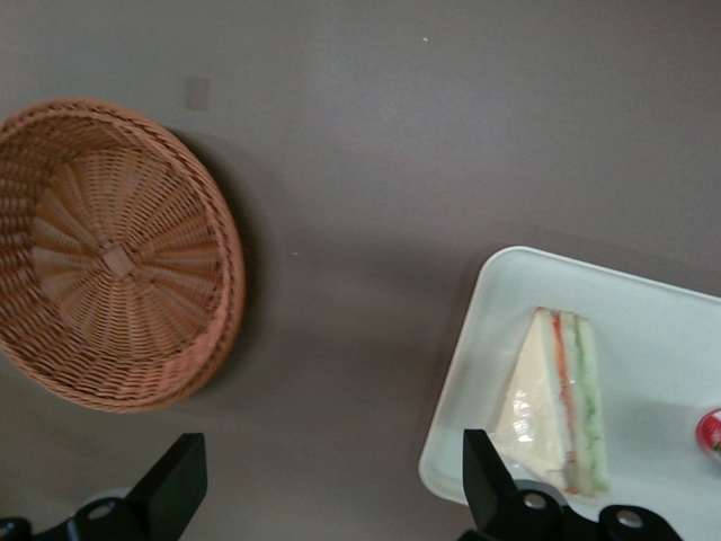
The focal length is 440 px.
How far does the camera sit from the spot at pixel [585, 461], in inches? 12.3 in
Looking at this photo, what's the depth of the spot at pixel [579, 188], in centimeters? 37.4 cm
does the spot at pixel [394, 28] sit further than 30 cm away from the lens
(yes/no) yes
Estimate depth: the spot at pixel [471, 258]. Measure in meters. 0.401 m
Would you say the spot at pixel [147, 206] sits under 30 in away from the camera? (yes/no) yes
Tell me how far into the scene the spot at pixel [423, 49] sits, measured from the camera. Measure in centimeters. 37.2 cm
